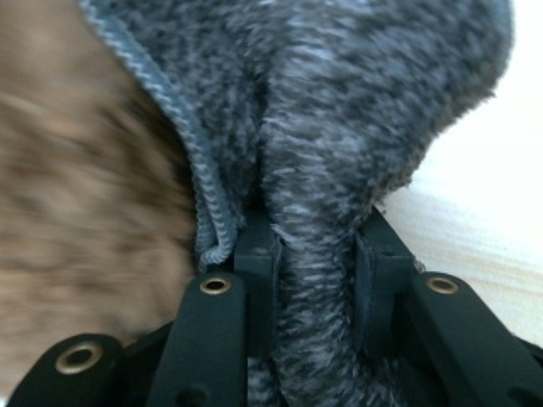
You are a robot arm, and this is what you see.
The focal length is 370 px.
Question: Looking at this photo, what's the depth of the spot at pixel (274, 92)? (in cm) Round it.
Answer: 8 centimetres

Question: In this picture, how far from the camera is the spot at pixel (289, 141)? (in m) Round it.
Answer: 0.08 metres

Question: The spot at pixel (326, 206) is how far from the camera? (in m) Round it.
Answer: 0.08 metres

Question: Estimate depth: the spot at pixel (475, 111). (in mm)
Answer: 164 millimetres

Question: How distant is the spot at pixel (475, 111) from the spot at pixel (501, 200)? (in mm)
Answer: 42 millimetres

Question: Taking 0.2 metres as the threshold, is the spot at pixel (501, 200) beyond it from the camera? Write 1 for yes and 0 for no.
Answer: 0

